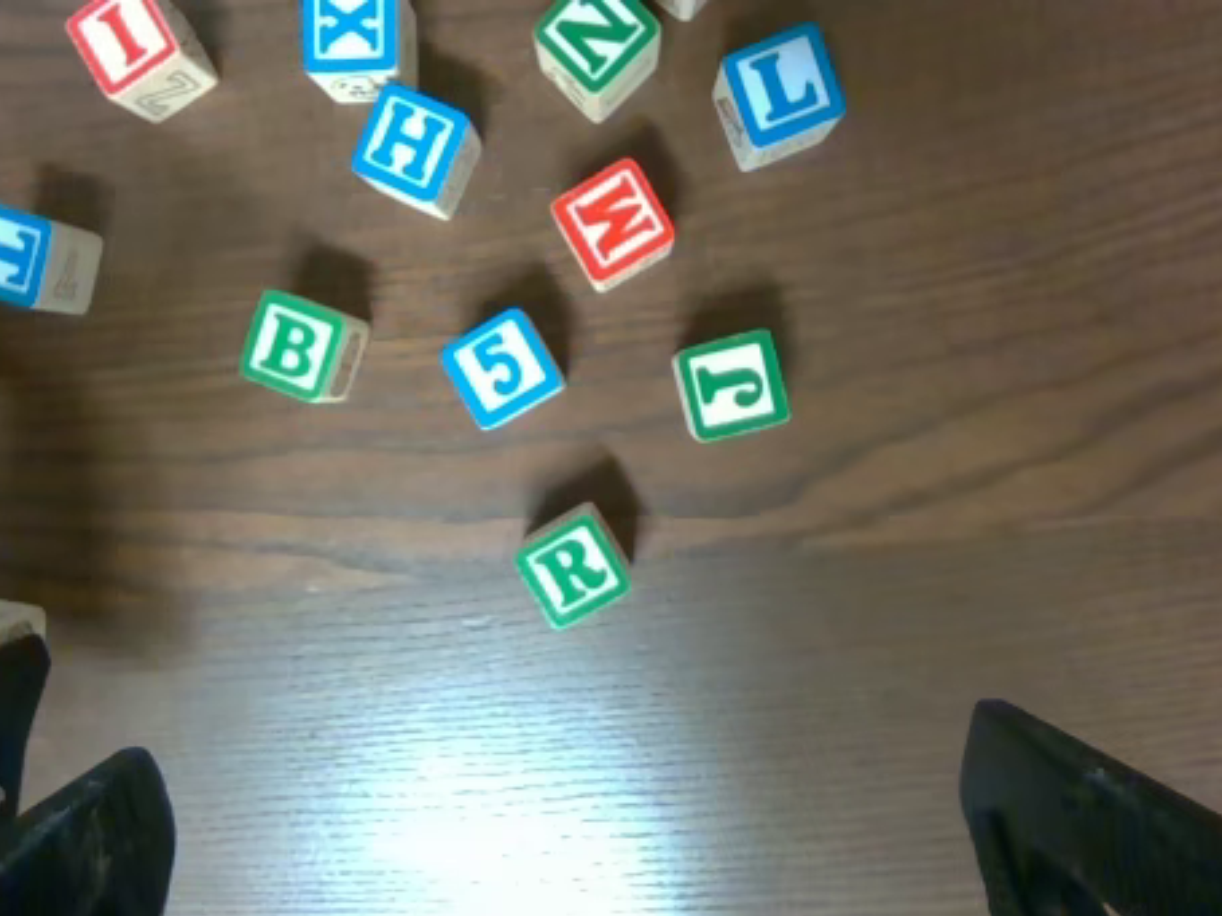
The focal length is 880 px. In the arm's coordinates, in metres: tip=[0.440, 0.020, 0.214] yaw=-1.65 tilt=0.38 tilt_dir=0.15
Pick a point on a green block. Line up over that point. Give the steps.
Green block: at (573, 562)
Spot straight below the gripper: (592, 554)
Gap right in the image ~ -0.006 m
Gap up in the image ~ -0.003 m
Image right, in the arm's axes = (cos(yaw), sin(yaw)) = (cos(-1.65), sin(-1.65)) = (-0.079, -0.997)
Image up, in the arm's axes = (-sin(yaw), cos(yaw)) = (0.997, -0.079)
Move = gap right * image right + gap up * image up = -0.006 * (-0.079, -0.997) + (-0.003) * (0.997, -0.079) = (-0.003, 0.006) m
New position = tip + move = (0.440, 0.020) + (-0.003, 0.006) = (0.437, 0.026) m
Length of the move = sqrt((-0.003)**2 + 0.006**2) = 0.007 m
Lined up to begin with (within 0.02 m)? 0.007 < 0.02, so yes
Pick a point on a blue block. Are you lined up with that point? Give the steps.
Blue block: at (500, 363)
Spot straight below the gripper: (592, 554)
Gap right in the image ~ -0.030 m
Gap up in the image ~ 0.062 m
Image right, in the arm's axes = (cos(yaw), sin(yaw)) = (cos(-1.65), sin(-1.65)) = (-0.079, -0.997)
Image up, in the arm's axes = (-sin(yaw), cos(yaw)) = (0.997, -0.079)
Move = gap right * image right + gap up * image up = -0.030 * (-0.079, -0.997) + 0.062 * (0.997, -0.079) = (0.064, 0.025) m
New position = tip + move = (0.440, 0.020) + (0.064, 0.025) = (0.504, 0.045) m
Length of the move = sqrt(0.064**2 + 0.025**2) = 0.069 m
Lined up (within 0.02 m)? 0.069 >= 0.02, so no
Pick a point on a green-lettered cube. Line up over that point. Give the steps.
Green-lettered cube: at (304, 353)
Spot straight below the gripper: (592, 554)
Gap right in the image ~ -0.095 m
Gap up in the image ~ 0.065 m
Image right, in the arm's axes = (cos(yaw), sin(yaw)) = (cos(-1.65), sin(-1.65)) = (-0.079, -0.997)
Image up, in the arm's axes = (-sin(yaw), cos(yaw)) = (0.997, -0.079)
Move = gap right * image right + gap up * image up = -0.095 * (-0.079, -0.997) + 0.065 * (0.997, -0.079) = (0.072, 0.090) m
New position = tip + move = (0.440, 0.020) + (0.072, 0.090) = (0.512, 0.110) m
Length of the move = sqrt(0.072**2 + 0.090**2) = 0.115 m
Lined up to begin with (within 0.02 m)? 0.115 >= 0.02, so no
